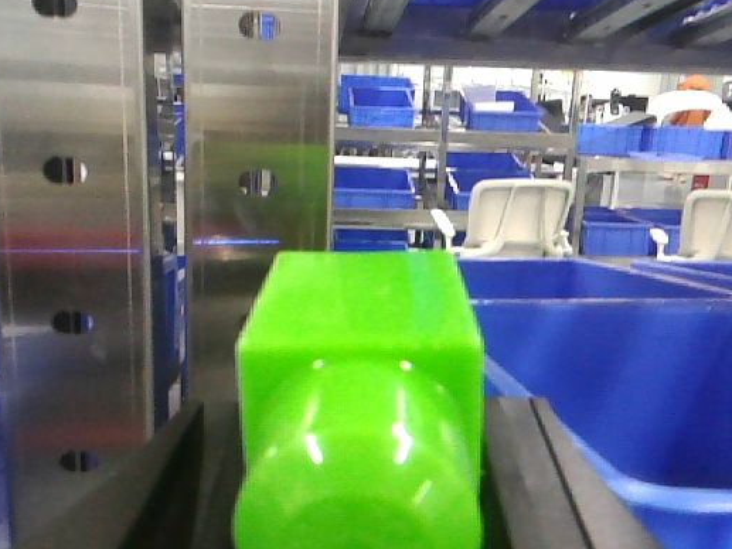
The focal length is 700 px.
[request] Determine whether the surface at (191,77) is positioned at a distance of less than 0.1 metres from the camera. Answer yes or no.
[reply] no
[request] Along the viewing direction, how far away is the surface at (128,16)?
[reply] 190 millimetres
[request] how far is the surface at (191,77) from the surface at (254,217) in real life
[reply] 46 millimetres
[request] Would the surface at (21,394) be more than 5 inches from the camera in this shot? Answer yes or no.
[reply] yes
